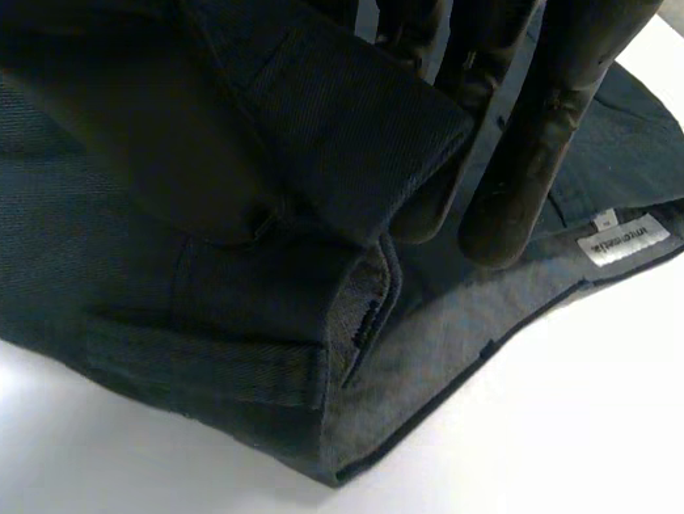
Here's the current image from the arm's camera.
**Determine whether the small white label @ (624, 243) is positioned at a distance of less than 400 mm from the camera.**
Yep

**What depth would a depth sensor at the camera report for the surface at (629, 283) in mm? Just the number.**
265

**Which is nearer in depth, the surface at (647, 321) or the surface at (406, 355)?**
surface at (406, 355)

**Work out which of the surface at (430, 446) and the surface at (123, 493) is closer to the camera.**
surface at (123, 493)

